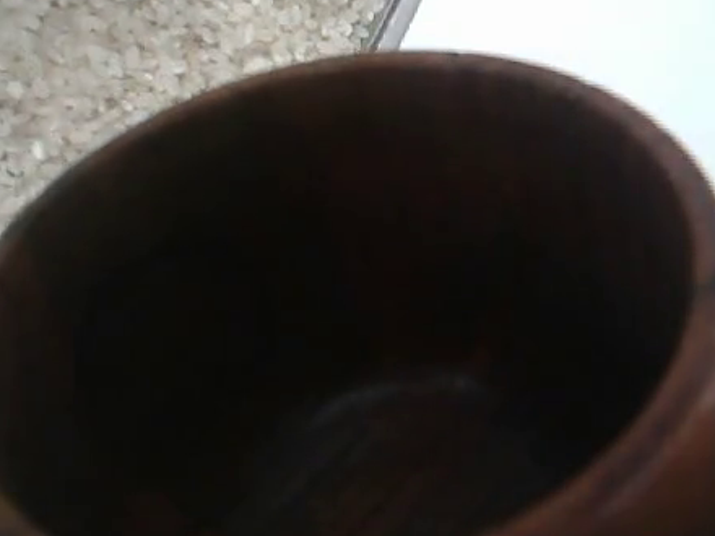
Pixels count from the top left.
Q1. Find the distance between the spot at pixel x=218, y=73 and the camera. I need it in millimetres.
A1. approx. 185 mm

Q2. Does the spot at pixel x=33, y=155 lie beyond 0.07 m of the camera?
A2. yes

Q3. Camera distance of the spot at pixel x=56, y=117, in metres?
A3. approx. 0.172 m

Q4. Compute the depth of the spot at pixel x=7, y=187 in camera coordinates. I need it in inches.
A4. approx. 6.6 in

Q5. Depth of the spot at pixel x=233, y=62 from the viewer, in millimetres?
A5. approx. 186 mm

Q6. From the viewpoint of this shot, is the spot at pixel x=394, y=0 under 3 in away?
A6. no

